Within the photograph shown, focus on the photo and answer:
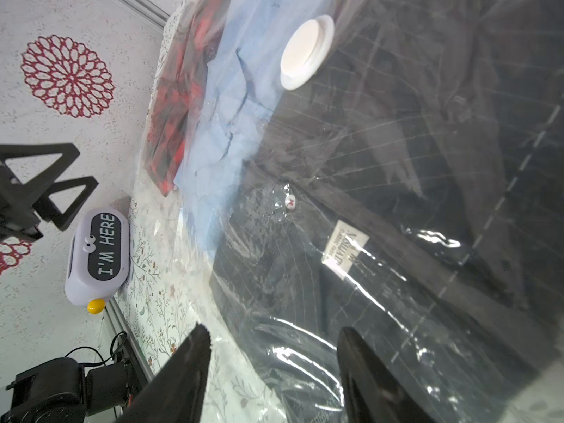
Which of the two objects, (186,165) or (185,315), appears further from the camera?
(186,165)

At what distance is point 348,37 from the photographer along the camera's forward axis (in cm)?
16.8

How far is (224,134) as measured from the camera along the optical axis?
0.288 m

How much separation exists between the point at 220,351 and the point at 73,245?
0.495 metres

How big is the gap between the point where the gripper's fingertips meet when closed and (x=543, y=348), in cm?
11.8

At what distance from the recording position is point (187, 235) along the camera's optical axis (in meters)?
0.363

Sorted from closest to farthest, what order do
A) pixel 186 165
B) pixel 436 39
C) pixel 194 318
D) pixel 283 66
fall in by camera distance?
pixel 436 39 < pixel 283 66 < pixel 194 318 < pixel 186 165

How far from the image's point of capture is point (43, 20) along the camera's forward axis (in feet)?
1.662

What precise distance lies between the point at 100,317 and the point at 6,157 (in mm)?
597

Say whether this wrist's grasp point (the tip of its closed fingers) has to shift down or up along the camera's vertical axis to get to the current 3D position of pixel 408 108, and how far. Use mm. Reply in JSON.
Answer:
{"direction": "up", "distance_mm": 102}

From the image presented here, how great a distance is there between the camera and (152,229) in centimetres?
47.5

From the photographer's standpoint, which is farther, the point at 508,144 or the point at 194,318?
the point at 194,318

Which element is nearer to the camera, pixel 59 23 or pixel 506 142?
pixel 506 142

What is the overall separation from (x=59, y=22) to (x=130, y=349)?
70.3 cm

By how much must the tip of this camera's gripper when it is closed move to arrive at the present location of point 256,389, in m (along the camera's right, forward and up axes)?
(-0.022, 0.131, -0.109)

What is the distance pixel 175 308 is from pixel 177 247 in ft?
0.283

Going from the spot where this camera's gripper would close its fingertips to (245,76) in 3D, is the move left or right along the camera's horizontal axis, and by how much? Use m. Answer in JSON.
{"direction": "left", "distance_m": 0.038}

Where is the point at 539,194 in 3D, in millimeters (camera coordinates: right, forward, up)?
(105, 100, 6)

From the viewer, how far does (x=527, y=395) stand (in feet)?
0.365

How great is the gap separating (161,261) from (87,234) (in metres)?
0.234

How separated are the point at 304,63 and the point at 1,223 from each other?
33.6 centimetres

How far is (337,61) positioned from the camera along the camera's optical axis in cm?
17.2

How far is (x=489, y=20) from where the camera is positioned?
0.372 feet

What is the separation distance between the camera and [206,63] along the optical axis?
35.6cm

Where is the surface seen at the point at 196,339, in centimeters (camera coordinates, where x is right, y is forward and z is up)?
(-3.1, 8.4, -4.2)

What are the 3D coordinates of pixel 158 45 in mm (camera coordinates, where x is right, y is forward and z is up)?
(-364, 669, 453)

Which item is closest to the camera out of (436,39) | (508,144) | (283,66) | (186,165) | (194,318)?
(508,144)
